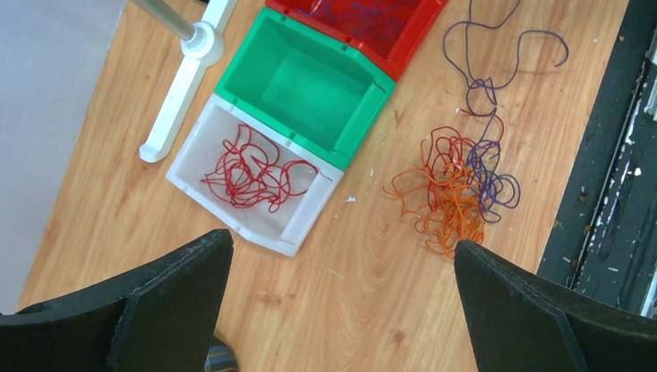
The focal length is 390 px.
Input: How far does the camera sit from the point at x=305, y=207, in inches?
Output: Roughly 18.1 inches.
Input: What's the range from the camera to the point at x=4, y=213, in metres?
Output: The depth is 0.587 metres.
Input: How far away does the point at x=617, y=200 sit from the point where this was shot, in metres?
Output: About 0.392 metres from the camera.
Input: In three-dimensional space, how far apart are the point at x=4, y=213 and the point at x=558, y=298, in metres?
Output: They're about 0.731 metres apart.
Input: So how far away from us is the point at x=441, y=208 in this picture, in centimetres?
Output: That's 44.7 centimetres.
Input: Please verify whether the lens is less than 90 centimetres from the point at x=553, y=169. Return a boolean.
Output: True
